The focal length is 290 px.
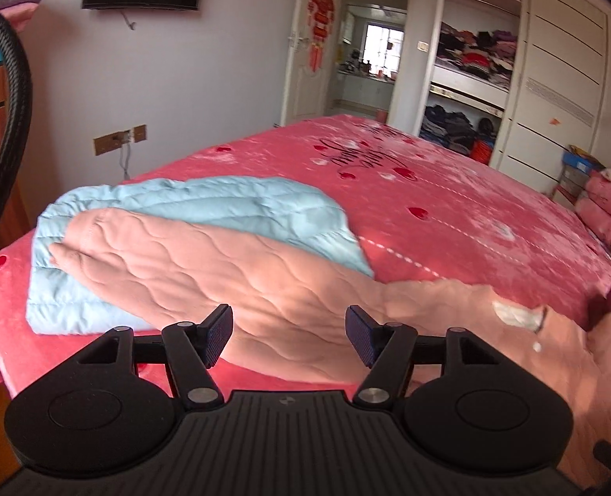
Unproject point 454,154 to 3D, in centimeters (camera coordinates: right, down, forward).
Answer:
(64.3, -39.6, 109.1)

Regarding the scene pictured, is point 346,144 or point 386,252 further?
point 346,144

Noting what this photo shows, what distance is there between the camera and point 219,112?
1583 mm

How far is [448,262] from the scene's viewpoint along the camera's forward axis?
1.324ft

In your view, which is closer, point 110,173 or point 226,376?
point 226,376

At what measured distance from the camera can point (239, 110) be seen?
1.732 meters

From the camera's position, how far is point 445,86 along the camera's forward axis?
5.926ft

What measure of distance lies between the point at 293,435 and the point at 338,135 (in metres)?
0.931

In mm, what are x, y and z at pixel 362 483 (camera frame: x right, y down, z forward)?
(11, 42, 38)

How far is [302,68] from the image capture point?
2.032m

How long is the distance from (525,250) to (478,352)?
58.3cm

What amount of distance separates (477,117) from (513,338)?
236.0 centimetres

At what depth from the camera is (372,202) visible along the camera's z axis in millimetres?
520

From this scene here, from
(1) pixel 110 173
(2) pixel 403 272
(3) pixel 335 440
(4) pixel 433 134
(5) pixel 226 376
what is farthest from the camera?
(4) pixel 433 134

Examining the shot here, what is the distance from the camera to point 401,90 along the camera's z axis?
228.7 centimetres

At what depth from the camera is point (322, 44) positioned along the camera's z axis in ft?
6.860

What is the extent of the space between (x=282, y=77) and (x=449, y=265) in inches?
82.70

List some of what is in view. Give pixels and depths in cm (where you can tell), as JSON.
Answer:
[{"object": "light blue padded garment", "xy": [243, 206]}, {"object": "red bedspread", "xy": [443, 211], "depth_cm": 55.0}]
